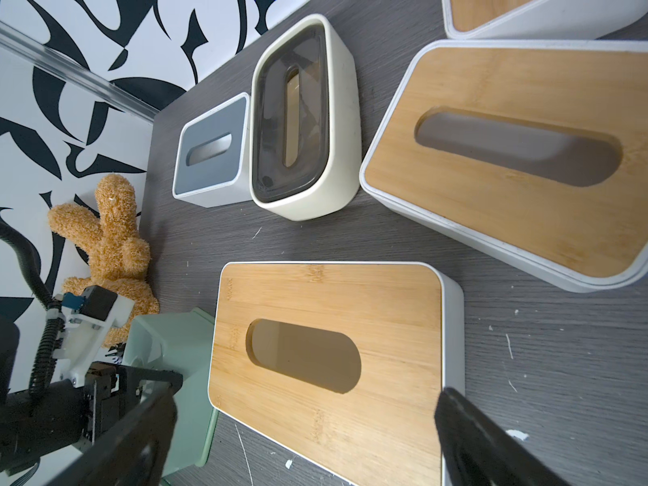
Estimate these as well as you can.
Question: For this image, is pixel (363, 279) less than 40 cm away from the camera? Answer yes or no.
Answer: yes

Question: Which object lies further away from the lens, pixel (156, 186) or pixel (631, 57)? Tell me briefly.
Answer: pixel (156, 186)

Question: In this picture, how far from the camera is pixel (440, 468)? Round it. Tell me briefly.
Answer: 14 cm, roughly.

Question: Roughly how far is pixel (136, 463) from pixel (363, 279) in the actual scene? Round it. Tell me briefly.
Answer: Estimated: 14 cm.

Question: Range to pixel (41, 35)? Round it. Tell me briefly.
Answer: The camera is 51 cm from pixel (41, 35).

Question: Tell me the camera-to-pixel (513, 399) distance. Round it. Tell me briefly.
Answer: Depth: 21 cm.

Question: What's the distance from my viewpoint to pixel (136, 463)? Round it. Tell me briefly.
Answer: Roughly 7 cm.

